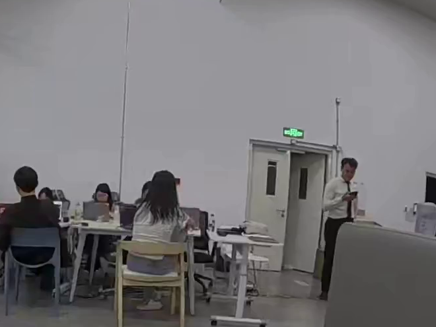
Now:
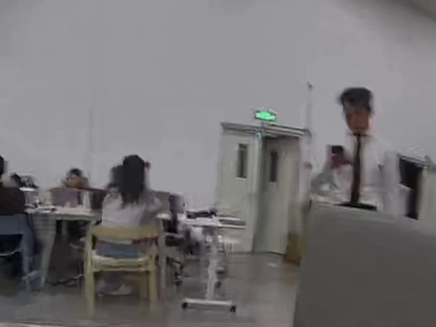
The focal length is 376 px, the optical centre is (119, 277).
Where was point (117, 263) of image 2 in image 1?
[147, 279]
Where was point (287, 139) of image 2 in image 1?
[315, 156]
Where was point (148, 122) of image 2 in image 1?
[176, 137]
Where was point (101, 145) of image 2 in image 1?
[131, 160]
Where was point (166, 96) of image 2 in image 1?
[195, 111]
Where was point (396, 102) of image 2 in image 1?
[423, 118]
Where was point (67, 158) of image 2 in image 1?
[97, 172]
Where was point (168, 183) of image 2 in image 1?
[197, 200]
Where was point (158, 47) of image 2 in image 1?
[188, 63]
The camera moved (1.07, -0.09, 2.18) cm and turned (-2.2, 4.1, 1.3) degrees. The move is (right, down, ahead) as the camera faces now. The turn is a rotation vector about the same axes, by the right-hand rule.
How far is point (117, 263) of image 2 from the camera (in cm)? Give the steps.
In image 1: (147, 279)
Lens distortion: small
With the camera's turn undone = (147, 279) rotated by (2.2, -4.1, -1.3) degrees = (120, 264)
Parallax in x = 120 - 117 = 3 px, too small to triangulate
Estimated depth ≈ 300.5 cm
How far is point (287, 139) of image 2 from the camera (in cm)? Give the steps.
In image 1: (315, 156)
Lens distortion: too large to triangulate
Estimated depth ≈ 589.6 cm
